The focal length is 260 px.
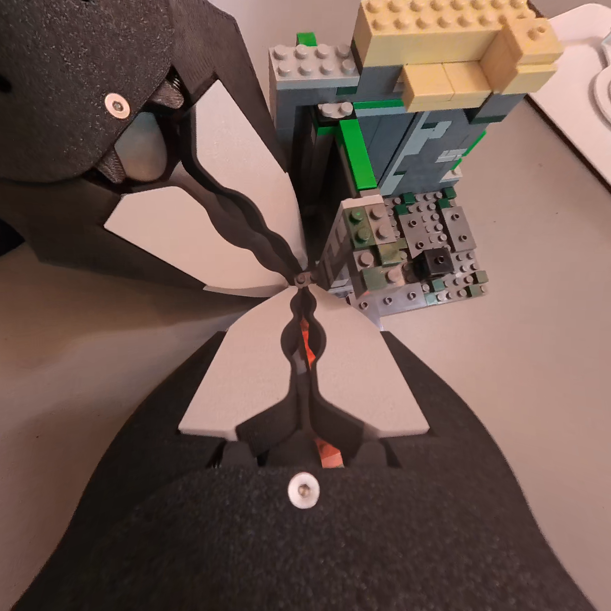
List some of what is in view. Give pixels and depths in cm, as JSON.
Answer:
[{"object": "lego build", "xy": [380, 238], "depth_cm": 9.5}]

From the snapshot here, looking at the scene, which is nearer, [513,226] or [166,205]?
[166,205]

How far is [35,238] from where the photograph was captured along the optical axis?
0.076 metres

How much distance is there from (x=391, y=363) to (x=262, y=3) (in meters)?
0.310

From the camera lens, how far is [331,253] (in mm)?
125

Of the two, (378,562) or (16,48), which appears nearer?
(378,562)

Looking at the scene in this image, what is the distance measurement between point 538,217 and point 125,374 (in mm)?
300

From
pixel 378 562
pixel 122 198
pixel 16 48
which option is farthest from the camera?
pixel 122 198

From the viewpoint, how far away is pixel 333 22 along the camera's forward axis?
22.4cm

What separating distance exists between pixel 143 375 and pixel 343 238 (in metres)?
0.130

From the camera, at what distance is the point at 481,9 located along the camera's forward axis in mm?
96

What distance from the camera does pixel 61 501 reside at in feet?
0.413

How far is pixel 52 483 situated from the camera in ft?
0.417

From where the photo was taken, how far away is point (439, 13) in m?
0.094

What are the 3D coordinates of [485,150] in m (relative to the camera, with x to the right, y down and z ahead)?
(0.143, -0.123, 0.209)

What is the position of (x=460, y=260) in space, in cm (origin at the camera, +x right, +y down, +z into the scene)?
(10.5, -3.1, 17.8)

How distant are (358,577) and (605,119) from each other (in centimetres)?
37.0

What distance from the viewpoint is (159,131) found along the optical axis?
0.333ft
